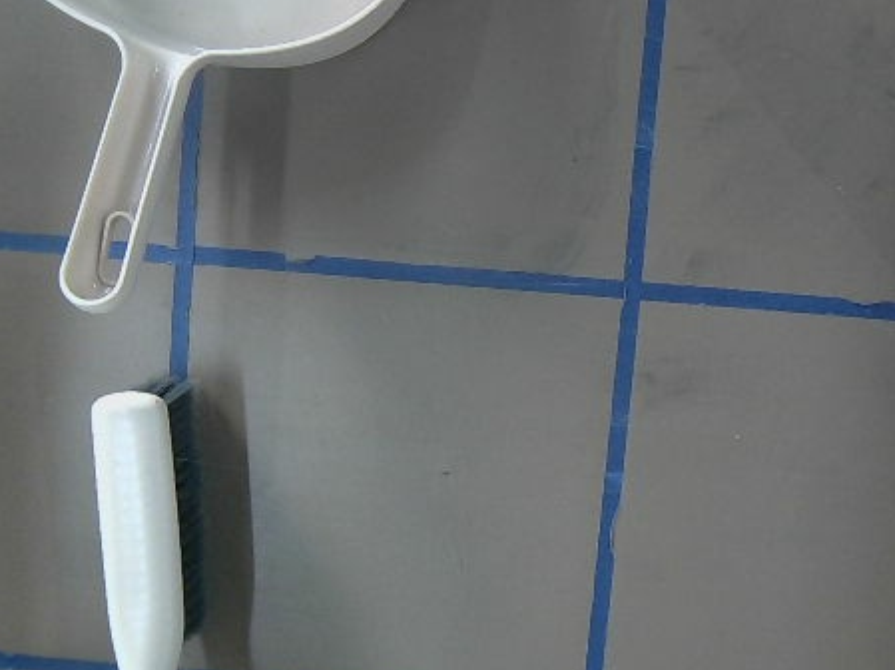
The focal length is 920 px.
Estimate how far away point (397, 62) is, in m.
0.492
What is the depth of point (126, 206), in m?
0.427
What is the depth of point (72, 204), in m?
0.499
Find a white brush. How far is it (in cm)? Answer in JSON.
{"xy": [130, 421], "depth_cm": 45.2}
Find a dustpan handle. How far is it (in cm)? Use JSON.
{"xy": [144, 122], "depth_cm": 43.2}
